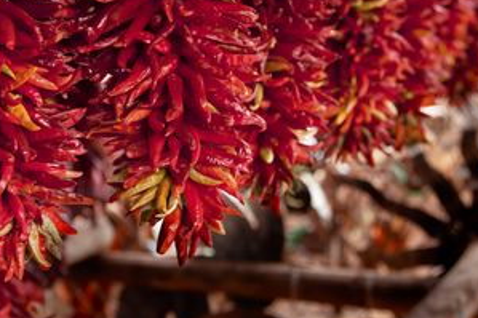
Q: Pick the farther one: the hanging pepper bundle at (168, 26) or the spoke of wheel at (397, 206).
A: The spoke of wheel, it's more distant.
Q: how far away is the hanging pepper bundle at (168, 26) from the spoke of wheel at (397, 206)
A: Around 205.3 centimetres.
